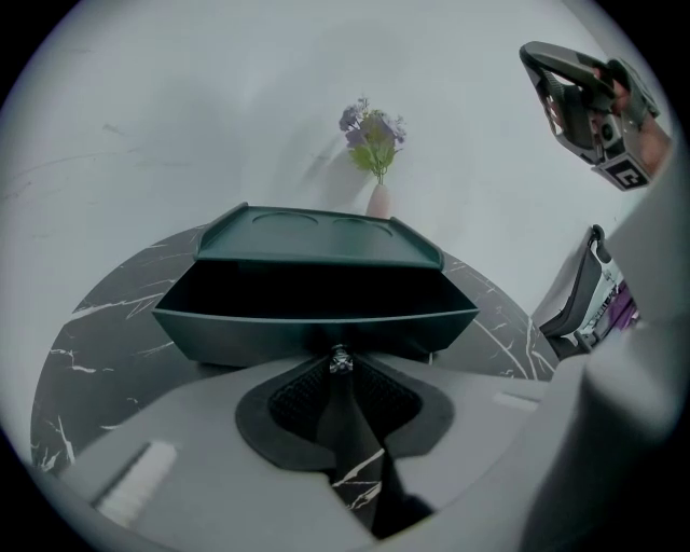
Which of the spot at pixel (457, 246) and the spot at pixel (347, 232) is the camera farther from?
The spot at pixel (457, 246).
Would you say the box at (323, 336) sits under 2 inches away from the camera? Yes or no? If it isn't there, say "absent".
No.
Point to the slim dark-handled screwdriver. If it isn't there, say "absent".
absent
